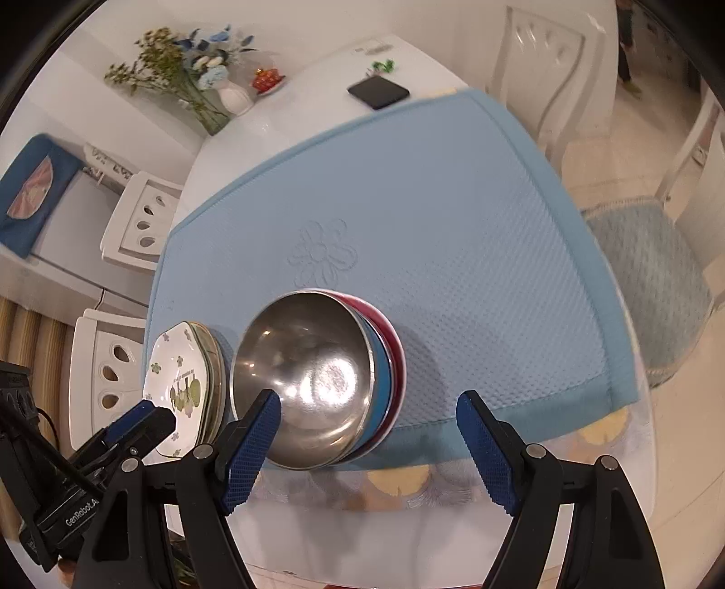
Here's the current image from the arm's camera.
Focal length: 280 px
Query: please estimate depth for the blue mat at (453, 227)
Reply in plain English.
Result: The blue mat at (453, 227) sits about 26.3 centimeters away.
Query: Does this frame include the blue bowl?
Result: Yes
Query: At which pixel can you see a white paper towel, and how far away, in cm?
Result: No white paper towel in view, so I can't say.
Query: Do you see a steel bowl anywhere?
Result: Yes
